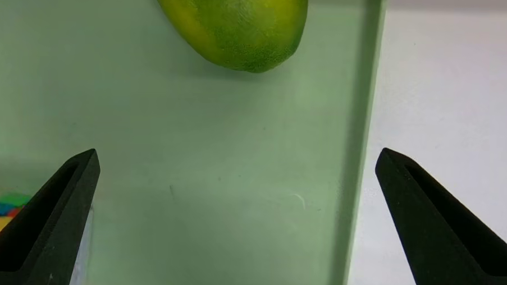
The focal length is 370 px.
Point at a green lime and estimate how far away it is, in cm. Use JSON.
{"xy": [235, 16], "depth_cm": 14.6}
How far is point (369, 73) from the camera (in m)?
0.207
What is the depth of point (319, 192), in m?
0.221
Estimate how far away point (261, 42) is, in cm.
15.3
